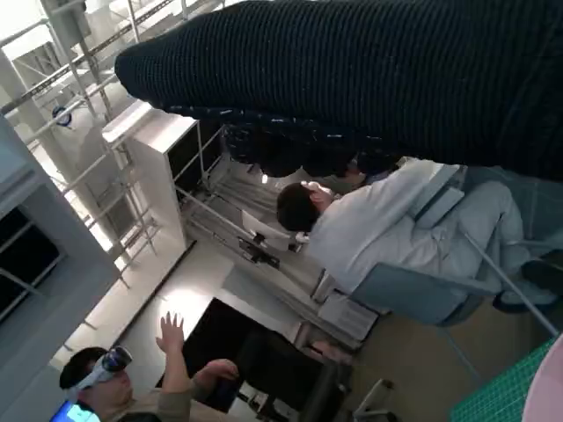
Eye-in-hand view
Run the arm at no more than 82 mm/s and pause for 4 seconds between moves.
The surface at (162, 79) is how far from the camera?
Approximately 0.080 m.
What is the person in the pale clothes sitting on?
The person in the pale clothes is sitting on a grey chair.
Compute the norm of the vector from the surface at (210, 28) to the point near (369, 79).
Estimated: 0.036 m.
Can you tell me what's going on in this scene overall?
It's a tilted view of an indoor space with pale metal railings or racks and a bright light overhead. Someone in a headset has a hand raised, while another person sits facing away from them. A large dark ribbed item fills much of the top of the view.
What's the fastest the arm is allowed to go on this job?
82 mm/s
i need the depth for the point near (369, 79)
About 0.064 m from the camera.
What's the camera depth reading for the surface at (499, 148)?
It's 0.061 m away.
